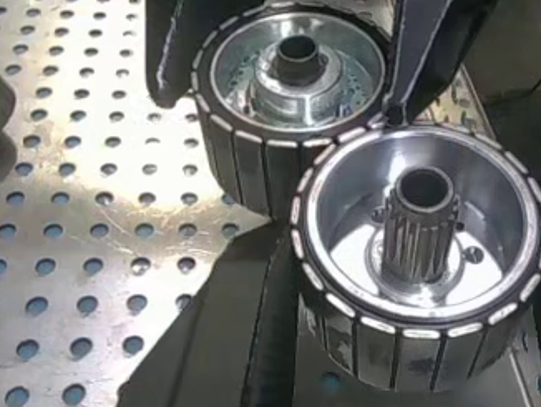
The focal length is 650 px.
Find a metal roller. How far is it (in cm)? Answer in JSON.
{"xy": [420, 226], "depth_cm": 9.0}
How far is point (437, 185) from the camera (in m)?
0.094
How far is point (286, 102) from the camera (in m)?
0.114
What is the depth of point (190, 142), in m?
0.260
